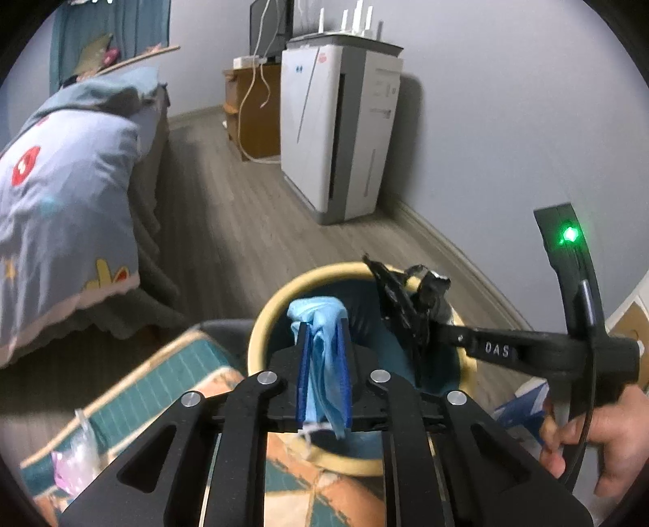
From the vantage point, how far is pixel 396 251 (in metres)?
0.77

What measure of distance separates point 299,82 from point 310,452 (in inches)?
33.53

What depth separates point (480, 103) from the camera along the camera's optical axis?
16.98 inches

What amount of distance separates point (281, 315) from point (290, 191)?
2.562 feet

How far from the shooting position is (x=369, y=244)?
2.574 ft

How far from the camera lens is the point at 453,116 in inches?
20.45

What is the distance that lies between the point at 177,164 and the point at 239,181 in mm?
529

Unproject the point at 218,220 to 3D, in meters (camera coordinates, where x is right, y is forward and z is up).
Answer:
(-0.375, 0.817, 0.168)

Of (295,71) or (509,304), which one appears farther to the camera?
(295,71)

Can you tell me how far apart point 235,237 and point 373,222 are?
0.47 metres

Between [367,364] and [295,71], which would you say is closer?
[367,364]

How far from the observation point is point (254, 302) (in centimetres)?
60.1

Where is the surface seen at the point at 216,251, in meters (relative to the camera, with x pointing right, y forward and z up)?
(-0.330, 0.712, 0.051)

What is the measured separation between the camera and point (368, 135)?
0.65 metres

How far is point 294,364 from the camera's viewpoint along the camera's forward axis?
0.271ft

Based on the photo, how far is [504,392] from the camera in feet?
1.48

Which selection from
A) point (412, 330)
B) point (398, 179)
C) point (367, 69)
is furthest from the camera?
point (398, 179)

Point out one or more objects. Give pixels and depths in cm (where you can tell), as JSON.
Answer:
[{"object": "patterned mat", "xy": [170, 389], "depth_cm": 22.3}, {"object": "round bin", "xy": [284, 292], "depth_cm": 29.7}, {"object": "clear plastic bag", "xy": [77, 458]}, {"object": "light blue face mask", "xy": [321, 320]}, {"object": "wooden floor", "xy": [243, 227], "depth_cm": 79.6}]
